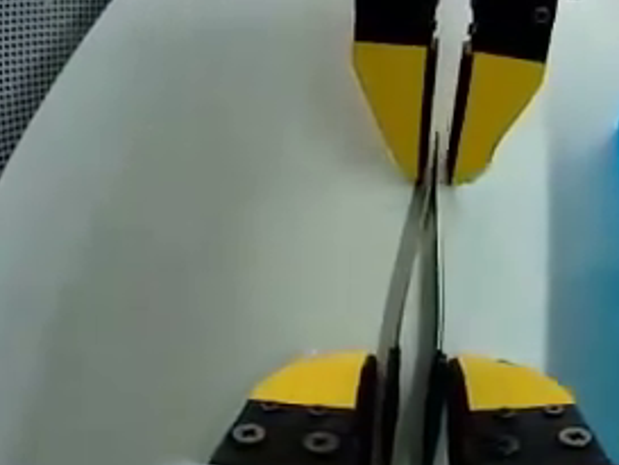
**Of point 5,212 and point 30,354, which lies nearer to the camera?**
The closer one is point 30,354.

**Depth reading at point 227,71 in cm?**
18.2 centimeters.

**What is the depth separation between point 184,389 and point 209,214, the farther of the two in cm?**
It's 2.3 centimeters deeper.

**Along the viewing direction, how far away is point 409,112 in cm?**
It's 13.0 centimeters away.

